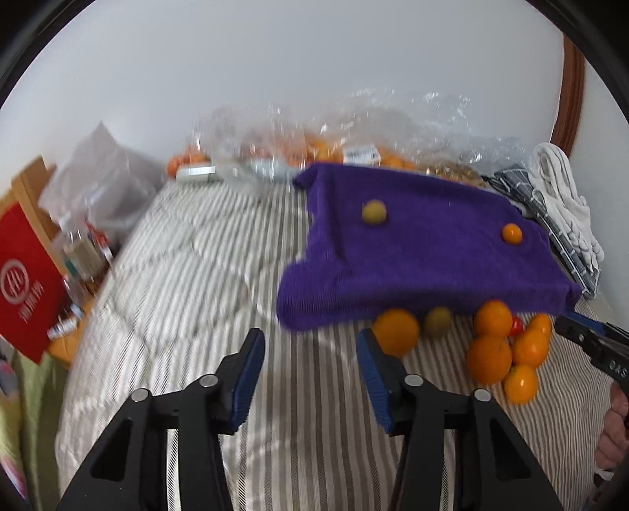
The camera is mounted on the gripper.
width (the small green fruit):
0.028 m.
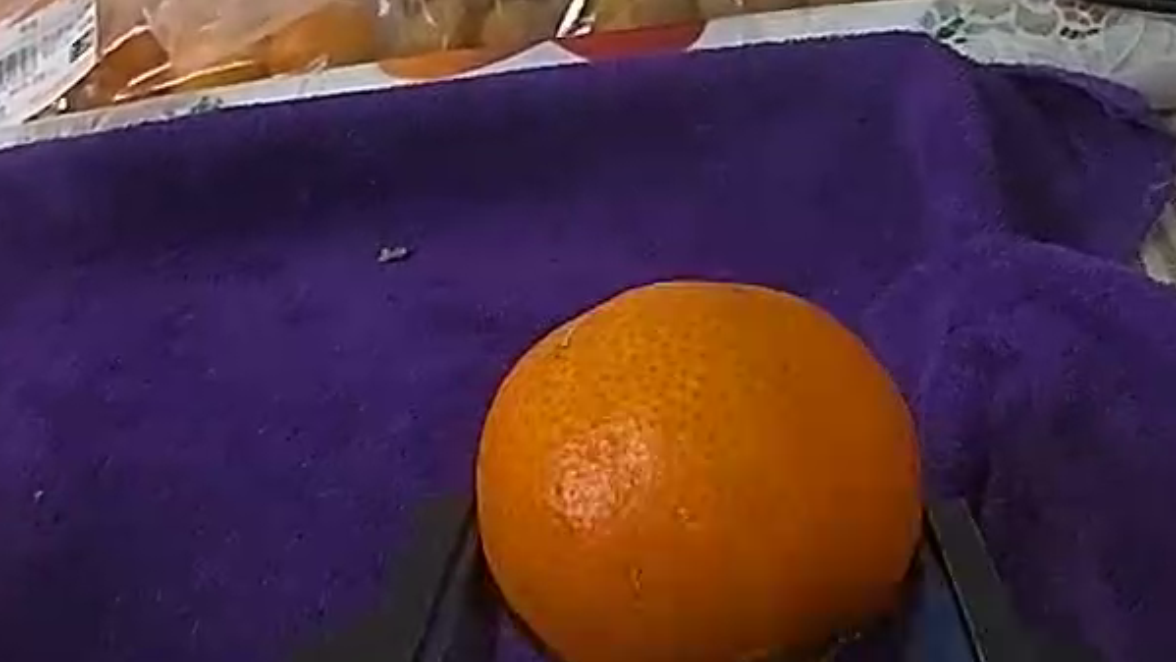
width (the large orange):
0.039 m.
